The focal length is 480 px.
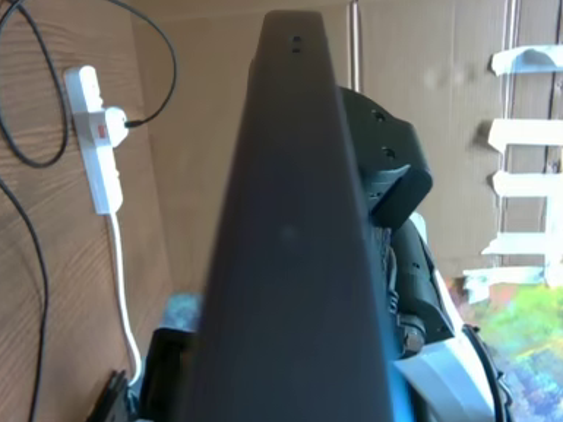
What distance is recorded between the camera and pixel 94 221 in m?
0.668

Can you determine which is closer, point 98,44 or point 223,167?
point 98,44

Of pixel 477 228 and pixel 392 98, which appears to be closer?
pixel 392 98

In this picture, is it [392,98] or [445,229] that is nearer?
[392,98]

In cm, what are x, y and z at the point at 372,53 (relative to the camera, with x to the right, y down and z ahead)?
(17.8, -31.3, 96.2)

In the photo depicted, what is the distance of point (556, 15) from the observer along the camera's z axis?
94.7 centimetres

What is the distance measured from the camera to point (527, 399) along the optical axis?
3.924ft

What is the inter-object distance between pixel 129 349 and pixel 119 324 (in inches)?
2.40

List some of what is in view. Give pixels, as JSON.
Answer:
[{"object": "phone", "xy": [290, 251]}]

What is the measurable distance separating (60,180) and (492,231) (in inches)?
35.20

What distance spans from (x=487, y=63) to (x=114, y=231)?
0.781 m

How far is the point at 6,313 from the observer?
440mm

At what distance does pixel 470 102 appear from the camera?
99.2 cm

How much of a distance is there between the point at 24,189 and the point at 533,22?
95.0 centimetres

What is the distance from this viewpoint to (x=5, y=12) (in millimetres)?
479

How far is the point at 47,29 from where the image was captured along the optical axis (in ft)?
1.876

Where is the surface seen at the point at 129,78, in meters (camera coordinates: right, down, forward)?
(-0.290, -0.253, 0.894)

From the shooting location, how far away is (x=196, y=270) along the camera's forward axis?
1085 millimetres
